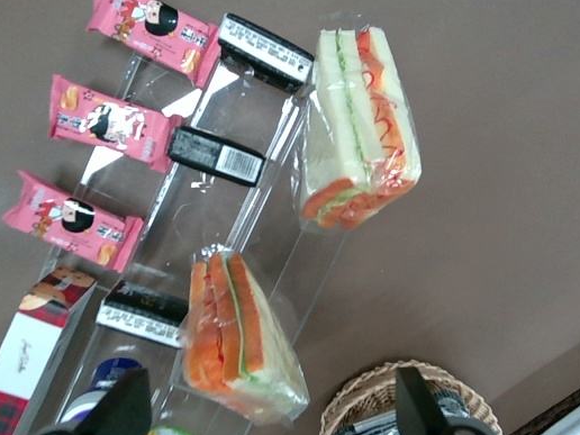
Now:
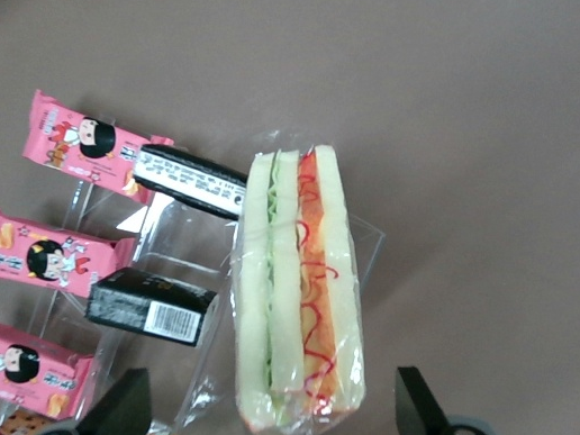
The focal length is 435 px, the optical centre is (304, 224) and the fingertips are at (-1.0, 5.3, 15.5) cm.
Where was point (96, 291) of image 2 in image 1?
[178, 133]
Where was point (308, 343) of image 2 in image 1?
[383, 140]
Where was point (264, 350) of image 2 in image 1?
[354, 141]
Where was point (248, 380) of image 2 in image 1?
[346, 156]
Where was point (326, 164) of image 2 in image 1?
[378, 39]
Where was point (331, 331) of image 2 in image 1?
[398, 133]
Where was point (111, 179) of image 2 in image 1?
[171, 56]
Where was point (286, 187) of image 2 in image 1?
[350, 50]
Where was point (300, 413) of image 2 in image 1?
[383, 176]
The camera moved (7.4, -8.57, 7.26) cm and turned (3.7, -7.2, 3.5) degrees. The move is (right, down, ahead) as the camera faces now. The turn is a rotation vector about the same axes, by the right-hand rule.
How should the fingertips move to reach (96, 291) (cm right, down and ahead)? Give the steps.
In image 1: (178, 133)
Lens distortion: small
Corrected for the turn = (178, 133) rotated by (-3.7, 7.2, -3.5) degrees = (232, 170)
Disparity in x = 232 − 96 = 136 px
Pixels from centre = 232 − 304 = -72 px
Depth = (focal length × move right − pixels from centre × move ahead) ÷ disparity = (435 × 7.4 − (-72) × 7.26) ÷ 136 = (3219 − (-522.72)) ÷ 136 = 3741.72 ÷ 136 = 27.5 cm
Right of the camera ≈ -13.3 cm
Down from the camera ≈ 4.3 cm
Offset = (right, down, depth) − fingertips = (-13.3, 4.3, 27.5) − (-1.0, 5.3, 15.5) = (-12.3, -1.0, 12.0) cm
Between the fingers? no
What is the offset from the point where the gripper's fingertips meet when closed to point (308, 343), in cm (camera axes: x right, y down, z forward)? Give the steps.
In image 1: (383, 140)
Lens distortion: small
Corrected for the turn = (383, 140) rotated by (-3.7, 7.2, -3.5) degrees = (435, 160)
Disparity in y = 160 − 343 = -183 px
Pixels from centre = 160 − 224 = -64 px
Depth = (focal length × move down − pixels from centre × move ahead) ÷ disparity = (435 × (-8.57) − (-64) × 7.26) ÷ (-183) = (-3727.95 − (-464.64)) ÷ (-183) = -3263.31 ÷ (-183) = 17.8 cm
Right of the camera = (x − centre x) × depth ÷ focal length = (308 − 304) × 17.8 ÷ 435 = 0.2 cm
Down from the camera = (y − centre y) × depth ÷ focal length = (343 − 224) × 17.8 ÷ 435 = 4.9 cm
Offset = (right, down, depth) − fingertips = (0.2, 4.9, 17.8) − (-1.0, 5.3, 15.5) = (1.2, -0.4, 2.3) cm
Between the fingers? no
